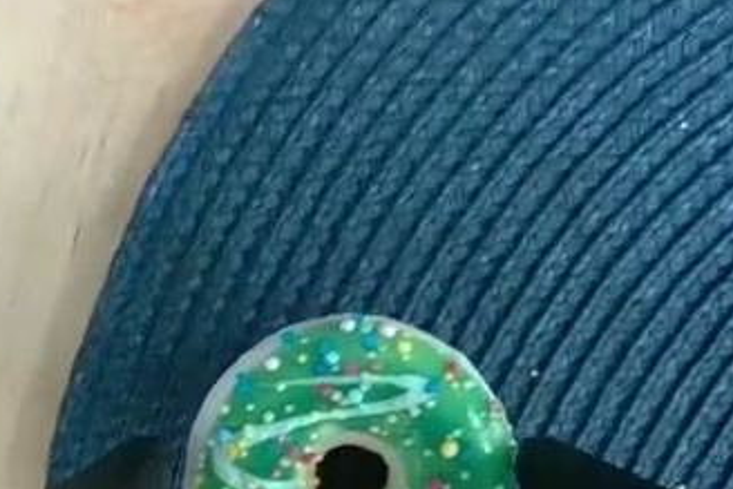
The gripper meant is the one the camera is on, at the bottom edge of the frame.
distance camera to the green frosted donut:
10.8 centimetres.
